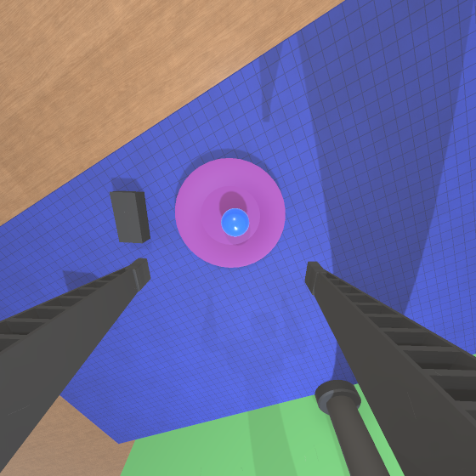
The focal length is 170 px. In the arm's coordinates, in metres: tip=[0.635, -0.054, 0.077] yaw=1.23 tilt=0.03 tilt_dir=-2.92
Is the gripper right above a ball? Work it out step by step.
Ball: pixel (235, 222)
Going straight down, the gripper lands at: (235, 228)
Error right in the image ≈ -0.001 m
Error up in the image ≈ 0.008 m
Image right, in the arm's axes = (cos(yaw), sin(yaw)) = (cos(1.23), sin(1.23)) = (0.334, 0.942)
Image up, in the arm's axes = (-sin(yaw), cos(yaw)) = (-0.942, 0.334)
Move = error right × image right + error up × image up = -0.001 × (0.334, 0.942) + 0.008 × (-0.942, 0.334) = (-0.008, 0.002) m
Goal = tip + move = (0.635, -0.054) + (-0.008, 0.002) = (0.627, -0.052) m
Length of the move = √((-0.008)² + 0.002²) = 0.008 m
Lined up (within 0.02 m)? 0.008 < 0.02, so yes
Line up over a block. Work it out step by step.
Block: pixel (130, 216)
Going straight down, the gripper lands at: (235, 228)
Error right in the image ≈ -0.152 m
Error up in the image ≈ 0.010 m
Image right, in the arm's axes = (cos(yaw), sin(yaw)) = (cos(1.23), sin(1.23)) = (0.334, 0.942)
Image up, in the arm's axes = (-sin(yaw), cos(yaw)) = (-0.942, 0.334)
Move = error right × image right + error up × image up = -0.152 × (0.334, 0.942) + 0.010 × (-0.942, 0.334) = (-0.060, -0.140) m
Goal = tip + move = (0.635, -0.054) + (-0.060, -0.140) = (0.575, -0.194) m
Length of the move = √((-0.060)² + (-0.140)²) = 0.152 m
Lined up already (within 0.02 m)? 0.152 ≥ 0.02, so no
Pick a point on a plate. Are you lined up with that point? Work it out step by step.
Plate: pixel (224, 194)
Going straight down, the gripper lands at: (235, 228)
Error right in the image ≈ -0.018 m
Error up in the image ≈ 0.040 m
Image right, in the arm's axes = (cos(yaw), sin(yaw)) = (cos(1.23), sin(1.23)) = (0.334, 0.942)
Image up, in the arm's axes = (-sin(yaw), cos(yaw)) = (-0.942, 0.334)
Move = error right × image right + error up × image up = -0.018 × (0.334, 0.942) + 0.040 × (-0.942, 0.334) = (-0.044, -0.004) m
Goal = tip + move = (0.635, -0.054) + (-0.044, -0.004) = (0.591, -0.058) m
Length of the move = √((-0.044)² + (-0.004)²) = 0.044 m
Lined up (within 0.02 m)? 0.044 ≥ 0.02, so no
